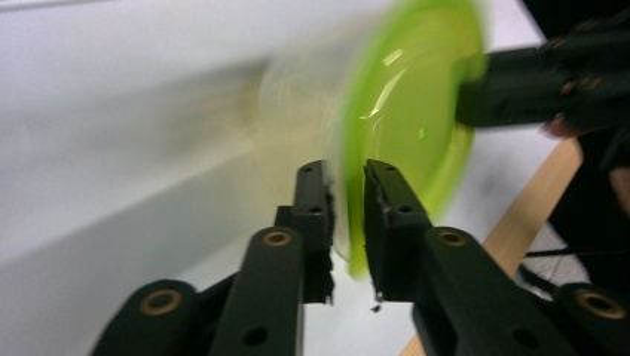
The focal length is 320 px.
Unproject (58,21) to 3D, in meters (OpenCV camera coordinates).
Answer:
(-0.106, -0.065, 0.133)

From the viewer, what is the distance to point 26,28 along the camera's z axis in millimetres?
126

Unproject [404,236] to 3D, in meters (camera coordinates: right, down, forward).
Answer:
(0.020, 0.013, 0.073)

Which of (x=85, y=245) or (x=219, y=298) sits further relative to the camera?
(x=85, y=245)

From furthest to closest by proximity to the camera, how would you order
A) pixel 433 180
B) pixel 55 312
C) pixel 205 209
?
pixel 433 180
pixel 205 209
pixel 55 312

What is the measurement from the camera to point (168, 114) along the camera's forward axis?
0.473 feet

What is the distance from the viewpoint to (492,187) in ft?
0.833

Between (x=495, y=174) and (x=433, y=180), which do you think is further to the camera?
(x=495, y=174)

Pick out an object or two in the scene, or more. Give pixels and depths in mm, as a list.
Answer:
- bowl [404, 111]: 127 mm

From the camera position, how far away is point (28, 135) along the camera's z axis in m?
0.117

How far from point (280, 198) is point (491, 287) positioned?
0.382 feet

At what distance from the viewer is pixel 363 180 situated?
9.9cm

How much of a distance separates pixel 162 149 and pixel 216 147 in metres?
0.023

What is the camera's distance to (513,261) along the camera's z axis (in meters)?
0.272

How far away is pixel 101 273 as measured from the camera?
115 millimetres

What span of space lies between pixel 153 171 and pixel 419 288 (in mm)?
113

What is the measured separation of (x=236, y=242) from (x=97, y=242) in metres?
0.052

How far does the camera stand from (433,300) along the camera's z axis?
68 mm
